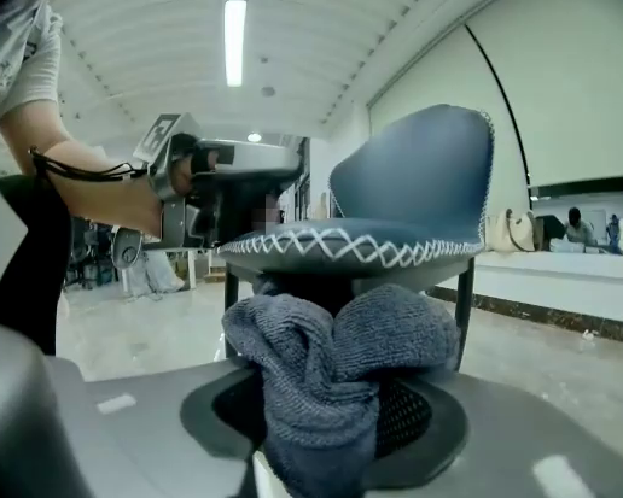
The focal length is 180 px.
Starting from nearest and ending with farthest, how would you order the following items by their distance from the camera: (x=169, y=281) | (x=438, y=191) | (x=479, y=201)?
(x=479, y=201)
(x=438, y=191)
(x=169, y=281)

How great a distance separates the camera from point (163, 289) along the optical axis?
1.555m

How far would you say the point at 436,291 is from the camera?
1262mm

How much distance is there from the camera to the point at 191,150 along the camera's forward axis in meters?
0.148

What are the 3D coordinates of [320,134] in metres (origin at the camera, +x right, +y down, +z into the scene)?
(0.154, -2.383, 3.489)

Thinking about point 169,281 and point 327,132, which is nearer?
point 169,281

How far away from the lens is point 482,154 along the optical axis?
0.788 feet

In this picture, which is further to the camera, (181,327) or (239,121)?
(239,121)

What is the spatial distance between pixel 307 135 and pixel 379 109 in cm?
162.0

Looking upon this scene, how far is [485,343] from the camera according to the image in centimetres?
53.2

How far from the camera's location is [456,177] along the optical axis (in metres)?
0.295

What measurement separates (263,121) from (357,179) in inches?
139.25

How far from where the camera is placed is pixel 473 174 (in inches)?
10.46

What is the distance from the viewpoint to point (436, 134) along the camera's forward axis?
1.078 feet

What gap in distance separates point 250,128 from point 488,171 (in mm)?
3942

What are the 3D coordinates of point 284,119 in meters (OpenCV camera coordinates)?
(-0.563, -2.529, 3.215)

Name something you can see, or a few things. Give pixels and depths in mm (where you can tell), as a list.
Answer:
- backrest (420, 170): 370 mm
- bunched grey cloth (338, 357)

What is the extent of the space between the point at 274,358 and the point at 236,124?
4.010 meters
